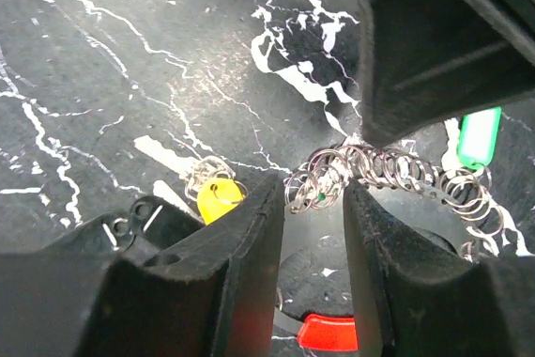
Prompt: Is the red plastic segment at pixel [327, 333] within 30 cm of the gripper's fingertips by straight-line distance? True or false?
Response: True

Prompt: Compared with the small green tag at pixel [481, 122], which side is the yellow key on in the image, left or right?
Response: Left

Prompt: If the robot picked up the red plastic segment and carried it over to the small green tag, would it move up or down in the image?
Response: Up

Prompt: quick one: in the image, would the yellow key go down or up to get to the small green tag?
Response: Up

